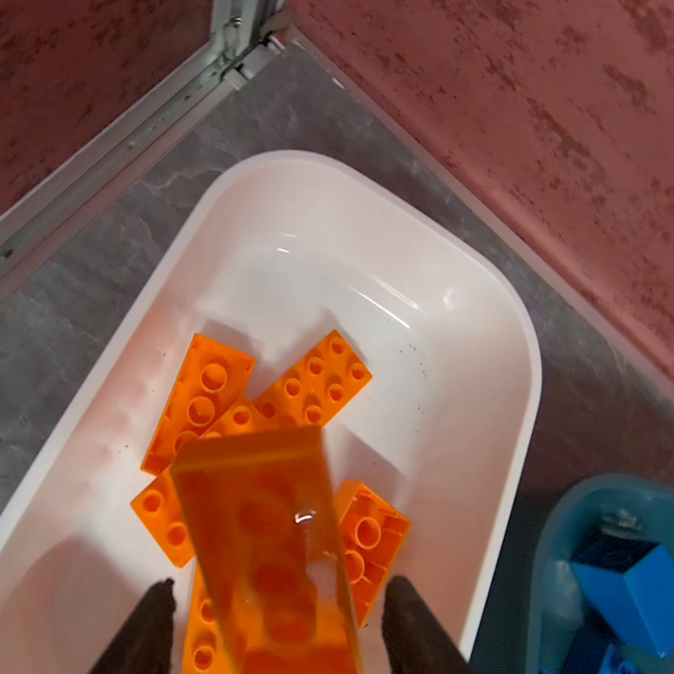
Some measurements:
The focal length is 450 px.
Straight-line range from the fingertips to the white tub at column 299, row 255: 18.0 cm.
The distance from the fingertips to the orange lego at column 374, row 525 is 12.4 cm.
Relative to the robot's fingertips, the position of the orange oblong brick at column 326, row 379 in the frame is higher.
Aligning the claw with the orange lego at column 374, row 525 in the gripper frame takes 4.6 cm to the right and 7.3 cm down.
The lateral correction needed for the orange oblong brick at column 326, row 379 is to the right.
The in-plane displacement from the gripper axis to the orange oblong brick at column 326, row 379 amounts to 2.6 cm to the right and 2.6 cm down.
